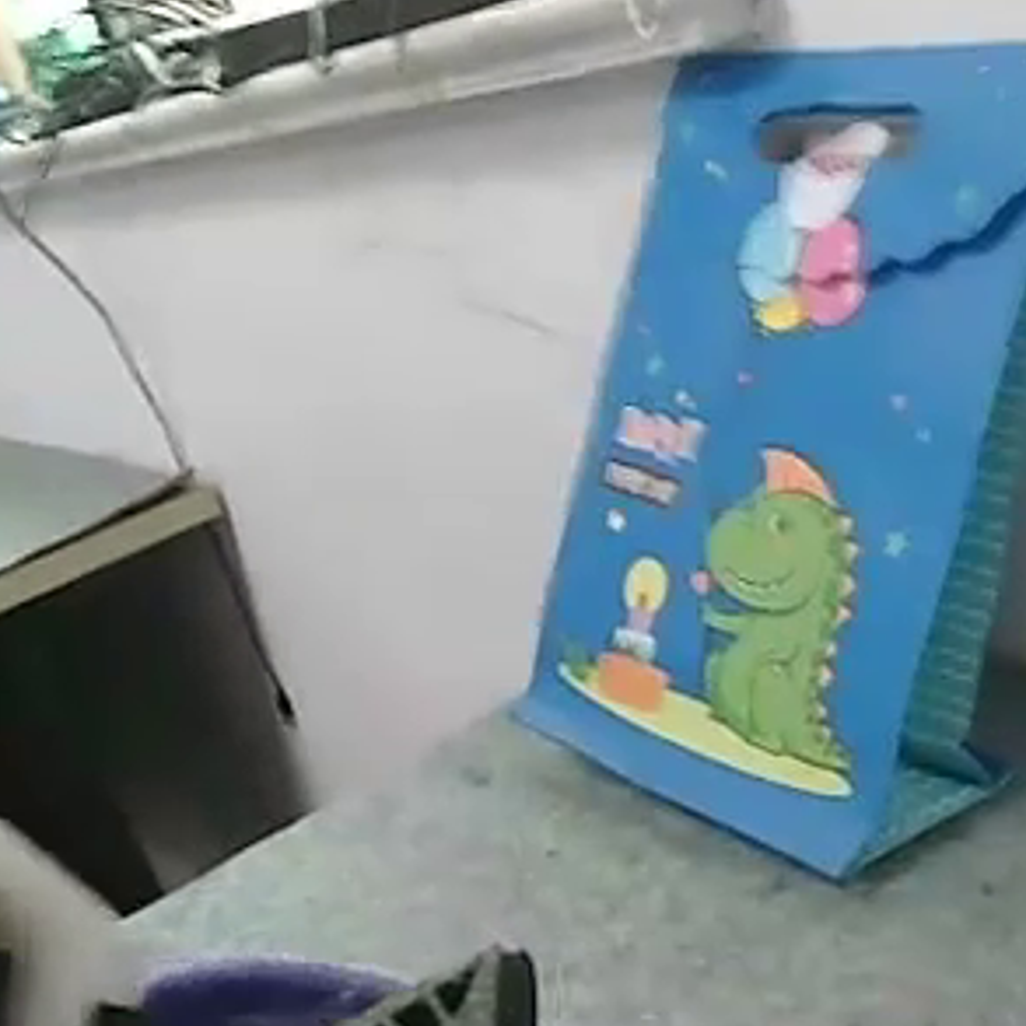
the blue gift bag max extent ... 267 millimeters
